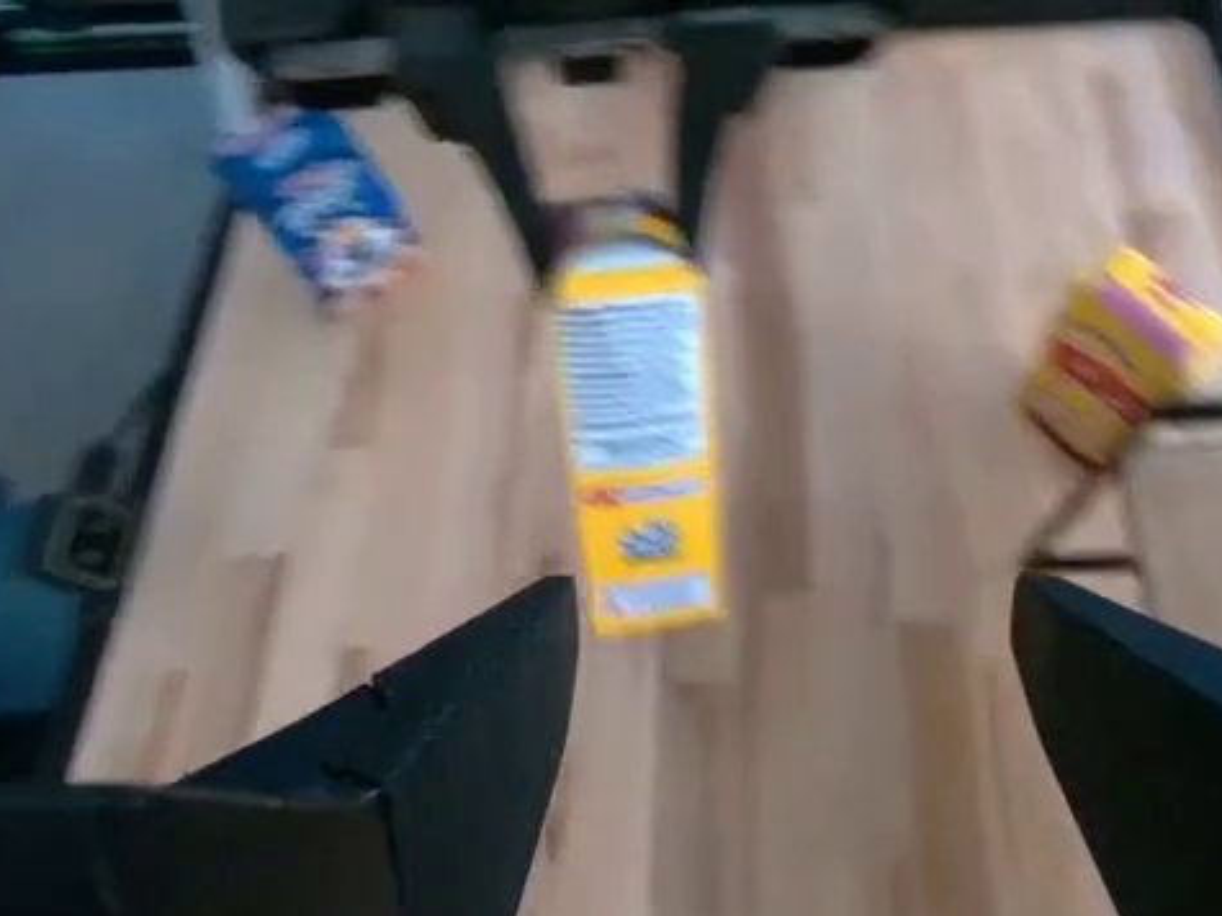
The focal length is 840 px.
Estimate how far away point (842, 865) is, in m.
0.41
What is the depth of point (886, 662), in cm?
45.0
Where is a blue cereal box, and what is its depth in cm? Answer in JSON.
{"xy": [302, 176], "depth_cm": 47.7}
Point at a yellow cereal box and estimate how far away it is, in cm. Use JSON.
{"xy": [1135, 343], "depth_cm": 39.5}
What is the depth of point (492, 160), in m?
0.22
